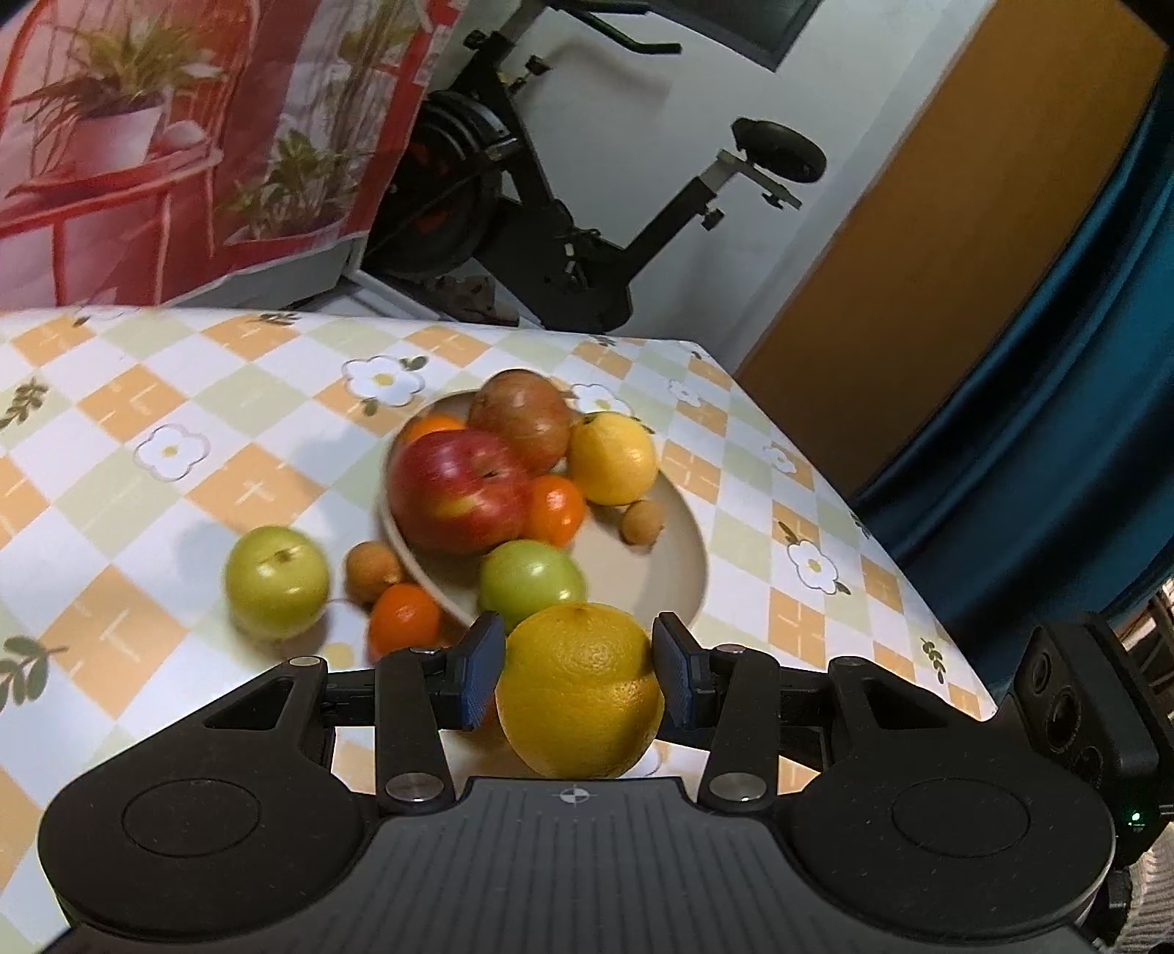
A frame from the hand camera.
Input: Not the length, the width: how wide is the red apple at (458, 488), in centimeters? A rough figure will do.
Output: Approximately 6 centimeters.
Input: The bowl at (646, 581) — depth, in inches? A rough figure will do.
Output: I'd say 12 inches.
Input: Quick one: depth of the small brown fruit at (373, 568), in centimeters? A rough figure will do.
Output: It's roughly 21 centimeters from the lens.
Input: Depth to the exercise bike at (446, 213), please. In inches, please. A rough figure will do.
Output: 43 inches from the camera.
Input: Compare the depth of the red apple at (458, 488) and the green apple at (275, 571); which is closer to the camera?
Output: I'd say the green apple.
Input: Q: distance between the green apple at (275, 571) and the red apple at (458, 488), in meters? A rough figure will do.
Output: Just about 0.08 meters.
